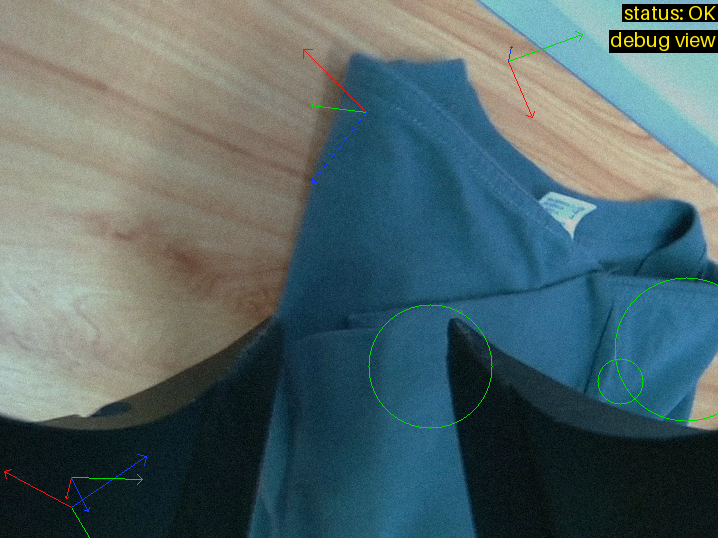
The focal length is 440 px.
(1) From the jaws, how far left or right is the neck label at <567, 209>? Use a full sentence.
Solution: Relative to the jaws, the side-to-side position of the neck label at <567, 209> is 9.0 cm right.
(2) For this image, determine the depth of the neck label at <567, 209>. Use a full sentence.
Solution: Along the camera's viewing axis, the neck label at <567, 209> is 19.4 cm out.
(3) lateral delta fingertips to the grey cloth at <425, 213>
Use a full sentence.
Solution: For the fingers to line up with the grey cloth at <425, 213>, the hand should shift 2.3 cm right.
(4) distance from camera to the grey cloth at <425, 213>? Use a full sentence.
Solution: The camera sees the grey cloth at <425, 213> at a depth of 16.5 cm.
